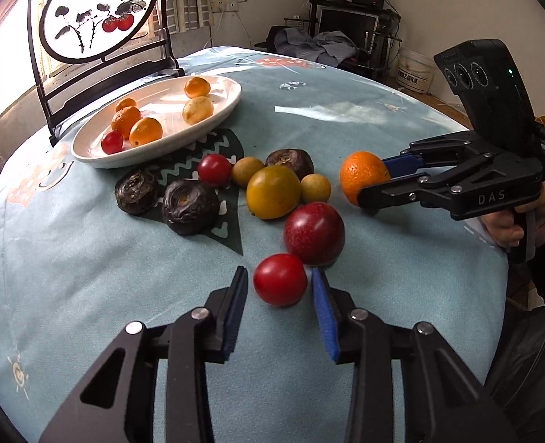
[request] What's the 3D distance the spot at pixel (x=228, y=140) to the spot at pixel (x=357, y=239)?
A: 27.4 centimetres
B: 17.3 centimetres
[reply] B
[request] Can you tell if the spot at pixel (x=312, y=106) is closer to the camera than the spot at pixel (x=357, y=239)?
A: Yes
B: No
[reply] B
[request] Guess how far the spot at pixel (x=400, y=61) is from the lens.
A: 93.9 centimetres
B: 56.7 centimetres
C: 155.7 centimetres
[reply] A
[request] how far between the spot at pixel (x=371, y=314) and the spot at pixel (x=311, y=96)
A: 15.4 centimetres
B: 7.2 centimetres
C: 71.1 centimetres
D: 33.1 centimetres
[reply] D
[request] Which is nearer to the camera, would you say: the spot at pixel (x=269, y=341) or the spot at pixel (x=228, y=140)?
A: the spot at pixel (x=228, y=140)
B: the spot at pixel (x=269, y=341)
[reply] B
[request] the camera and the spot at pixel (x=311, y=96) more than 20 centimetres apart?
A: Yes
B: No
[reply] A
[request] Calculate the distance from the spot at pixel (x=269, y=341) to the spot at pixel (x=400, y=61).
A: 632.7 centimetres
B: 312.3 centimetres
C: 154.1 centimetres
D: 1281.9 centimetres
[reply] C
